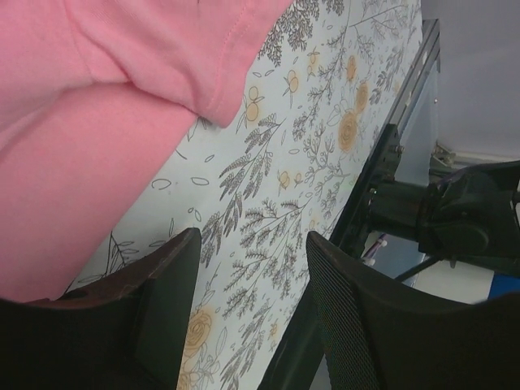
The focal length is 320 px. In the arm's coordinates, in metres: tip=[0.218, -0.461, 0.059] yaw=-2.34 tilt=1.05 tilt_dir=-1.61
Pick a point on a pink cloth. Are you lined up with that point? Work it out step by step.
Pink cloth: pixel (81, 122)
Where the gripper would land if lowered vertically: (191, 218)
Offset right in the image ≈ -0.052 m
Offset up in the image ≈ 0.052 m
Image right, in the arm's axes = (cos(yaw), sin(yaw)) = (cos(-2.34), sin(-2.34)) = (-0.696, -0.718)
Image up, in the arm's axes = (-sin(yaw), cos(yaw)) = (0.718, -0.696)
Move = offset right × image right + offset up × image up = -0.052 × (-0.696, -0.718) + 0.052 × (0.718, -0.696) = (0.074, 0.001) m
Target = tip + move = (0.218, -0.461) + (0.074, 0.001) = (0.292, -0.460) m
Length of the move = √(0.074² + 0.001²) = 0.074 m
Lined up (within 0.02 m)? 0.074 ≥ 0.02, so no
